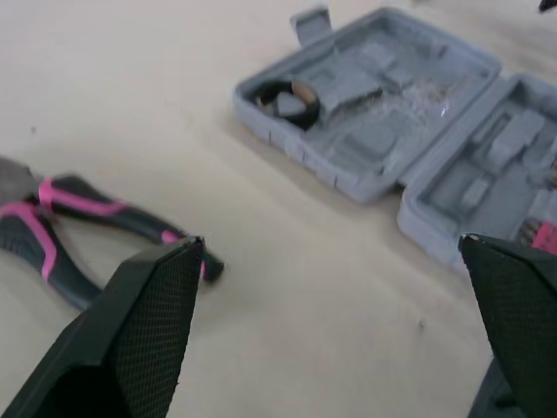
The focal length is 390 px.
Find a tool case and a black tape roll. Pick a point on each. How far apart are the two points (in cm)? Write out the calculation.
Tool case: pixel (496, 155), depth ≈ 24.8 cm
Black tape roll: pixel (267, 94), depth ≈ 26.2 cm
Difference in the image plane ≈ 15.6 cm
Depth difference = 26.2 − 24.8 = 1.4 cm
Total distance = √(difference in the image plane² + depth difference²) = √(15.6² + 1.4²) = 15.7 cm
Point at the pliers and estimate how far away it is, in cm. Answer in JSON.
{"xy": [26, 197], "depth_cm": 19.9}
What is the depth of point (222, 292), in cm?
18.8
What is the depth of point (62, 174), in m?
0.207
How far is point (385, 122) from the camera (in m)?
0.266
